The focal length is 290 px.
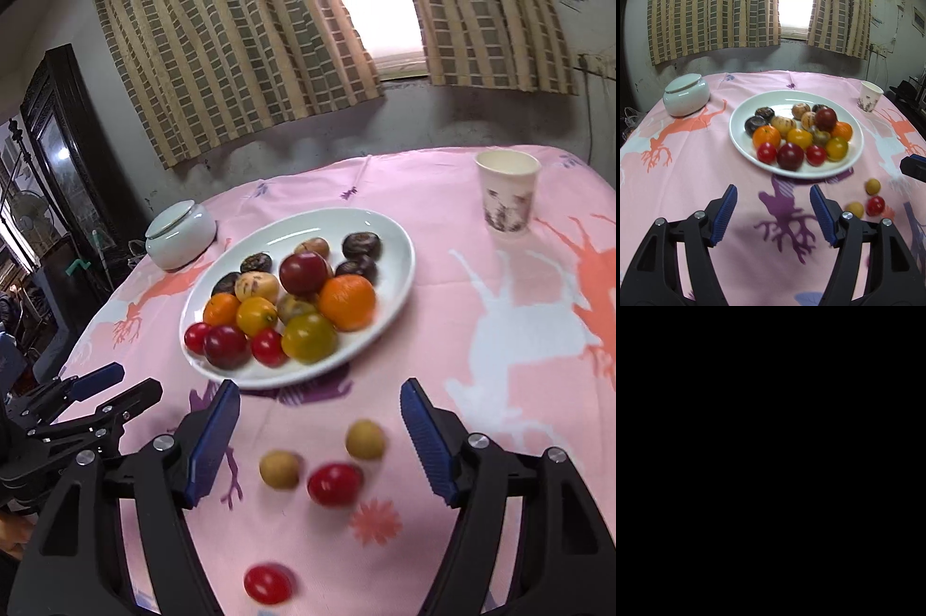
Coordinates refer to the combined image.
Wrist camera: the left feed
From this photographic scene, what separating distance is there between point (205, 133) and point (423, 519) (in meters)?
1.19

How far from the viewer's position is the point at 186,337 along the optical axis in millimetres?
262

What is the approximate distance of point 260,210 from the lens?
1.584ft

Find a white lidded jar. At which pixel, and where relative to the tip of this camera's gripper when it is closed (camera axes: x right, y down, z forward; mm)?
[180, 234], offset (-221, -160, 315)

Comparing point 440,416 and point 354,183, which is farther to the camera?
point 354,183

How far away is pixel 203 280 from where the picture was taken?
0.35 metres

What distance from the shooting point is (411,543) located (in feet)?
0.40

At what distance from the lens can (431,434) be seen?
0.08 metres

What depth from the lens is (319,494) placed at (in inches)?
5.86

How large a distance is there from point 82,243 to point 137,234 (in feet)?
1.55

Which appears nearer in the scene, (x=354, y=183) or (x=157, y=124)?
(x=354, y=183)

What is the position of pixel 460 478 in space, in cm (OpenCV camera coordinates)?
(4.1, 4.6, 6.1)

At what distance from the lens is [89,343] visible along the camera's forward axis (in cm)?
41.6

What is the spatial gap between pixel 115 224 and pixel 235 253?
124.7cm

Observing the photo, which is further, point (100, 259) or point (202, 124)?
point (100, 259)

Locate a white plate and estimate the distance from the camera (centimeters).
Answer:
[397,266], 26.8 centimeters

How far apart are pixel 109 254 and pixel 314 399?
1648mm

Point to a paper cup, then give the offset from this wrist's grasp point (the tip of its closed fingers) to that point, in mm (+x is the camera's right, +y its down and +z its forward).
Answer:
[509,190], offset (181, -150, 83)

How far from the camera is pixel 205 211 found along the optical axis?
48.1 cm

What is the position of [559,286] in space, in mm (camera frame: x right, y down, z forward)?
(222, -20, 187)

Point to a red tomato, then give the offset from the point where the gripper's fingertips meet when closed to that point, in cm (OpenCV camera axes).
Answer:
[335,483], offset (0.8, 6.6, 1.9)
